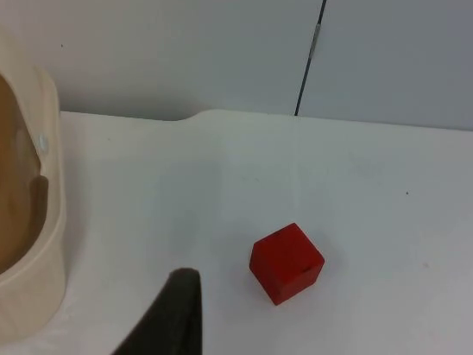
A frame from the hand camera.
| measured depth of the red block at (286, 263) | 49.8 centimetres |
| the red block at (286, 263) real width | 6.6 centimetres |
